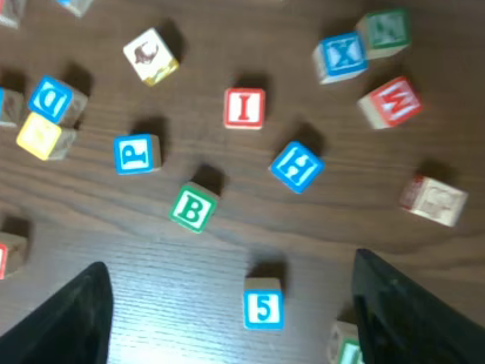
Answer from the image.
Turning the picture a quarter turn clockwise, is the yellow cube located at (45, 140) then below or above the red-edged block located at (243, 99)?
Answer: Above.
Taking x as the pixel column, increasing rightward, which object would argmax over x return: the yellow cube located at (45, 140) or the blue block located at (296, 168)?
Answer: The blue block.
Viewed upside down, would the red-edged block located at (243, 99) look higher in the photo than the blue block located at (296, 168)?
Answer: No.
